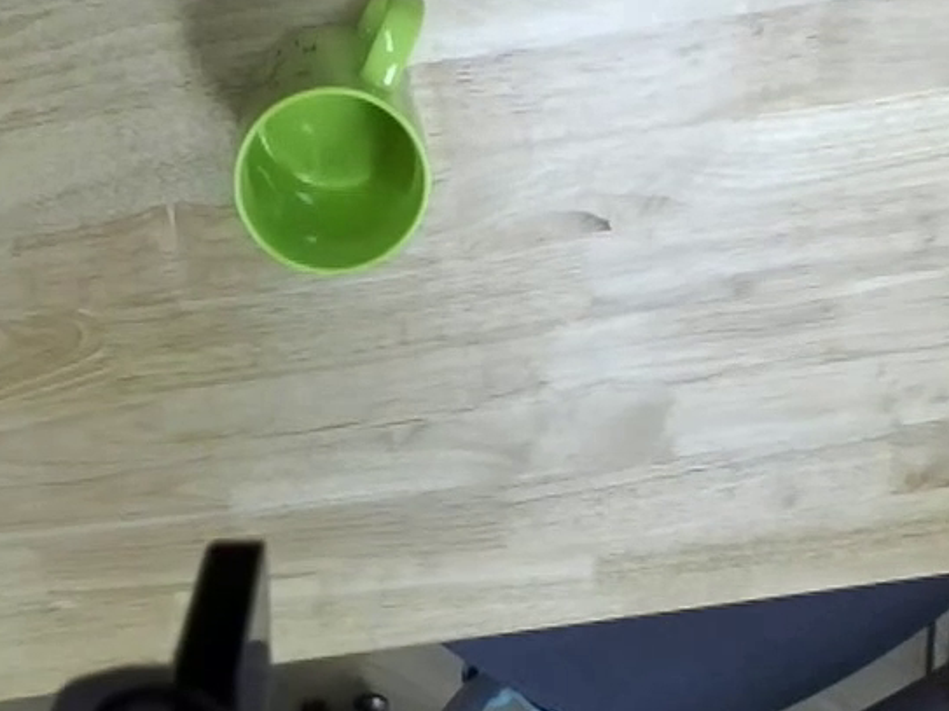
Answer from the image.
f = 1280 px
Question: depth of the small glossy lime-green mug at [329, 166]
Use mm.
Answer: approx. 639 mm

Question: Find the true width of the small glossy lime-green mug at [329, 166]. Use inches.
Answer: approx. 3.3 in

